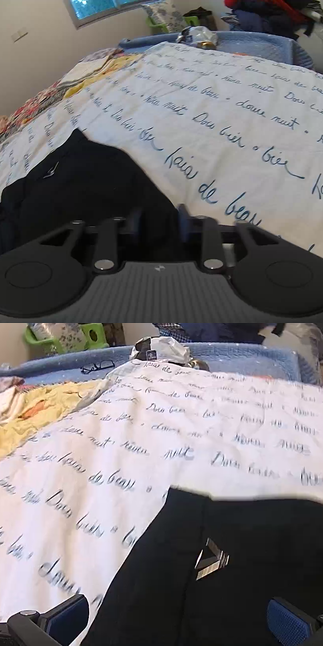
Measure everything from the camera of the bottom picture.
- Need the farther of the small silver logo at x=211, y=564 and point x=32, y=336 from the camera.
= point x=32, y=336
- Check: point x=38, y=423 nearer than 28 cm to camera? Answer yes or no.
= No.
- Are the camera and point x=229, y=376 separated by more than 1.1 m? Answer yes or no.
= No.
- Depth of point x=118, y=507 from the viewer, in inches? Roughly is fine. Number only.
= 12
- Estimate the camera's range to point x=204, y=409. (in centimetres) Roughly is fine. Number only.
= 46
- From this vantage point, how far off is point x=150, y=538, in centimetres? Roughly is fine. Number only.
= 26
